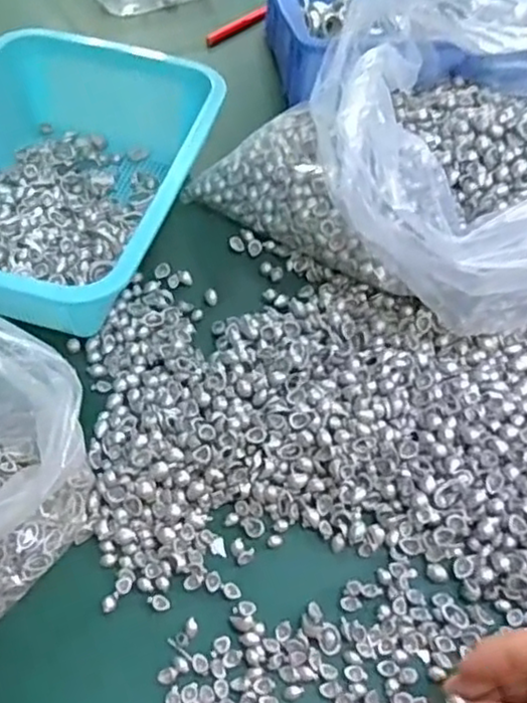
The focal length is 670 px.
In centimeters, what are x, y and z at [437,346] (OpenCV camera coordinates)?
(11.9, -0.2, 47.5)

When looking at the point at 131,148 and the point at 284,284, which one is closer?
the point at 284,284

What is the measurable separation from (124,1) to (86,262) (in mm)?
393

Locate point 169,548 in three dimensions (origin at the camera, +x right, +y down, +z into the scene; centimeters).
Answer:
(-5.3, 11.1, 36.3)

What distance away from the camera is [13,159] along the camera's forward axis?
0.550 metres

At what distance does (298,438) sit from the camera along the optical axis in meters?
0.405

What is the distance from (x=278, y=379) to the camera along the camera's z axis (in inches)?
16.96

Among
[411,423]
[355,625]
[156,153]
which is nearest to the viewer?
[355,625]

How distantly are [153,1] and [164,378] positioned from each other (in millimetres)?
495

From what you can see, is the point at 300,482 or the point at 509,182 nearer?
the point at 300,482

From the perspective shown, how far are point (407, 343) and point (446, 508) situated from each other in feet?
0.382

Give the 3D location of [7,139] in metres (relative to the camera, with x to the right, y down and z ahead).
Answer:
(-0.211, -0.174, 0.547)

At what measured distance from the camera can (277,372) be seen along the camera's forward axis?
0.432 metres

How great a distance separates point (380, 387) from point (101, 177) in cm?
28.6

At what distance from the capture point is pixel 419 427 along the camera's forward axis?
16.75 inches

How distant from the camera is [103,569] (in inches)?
13.91

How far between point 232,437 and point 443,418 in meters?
0.132

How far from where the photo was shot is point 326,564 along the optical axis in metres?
0.371

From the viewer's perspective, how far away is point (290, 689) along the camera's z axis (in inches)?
12.84

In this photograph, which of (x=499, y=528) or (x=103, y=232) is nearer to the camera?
(x=499, y=528)

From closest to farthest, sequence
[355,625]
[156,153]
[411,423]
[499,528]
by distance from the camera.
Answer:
[355,625] < [499,528] < [411,423] < [156,153]

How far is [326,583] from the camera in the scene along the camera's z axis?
364mm

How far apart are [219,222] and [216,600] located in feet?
0.982
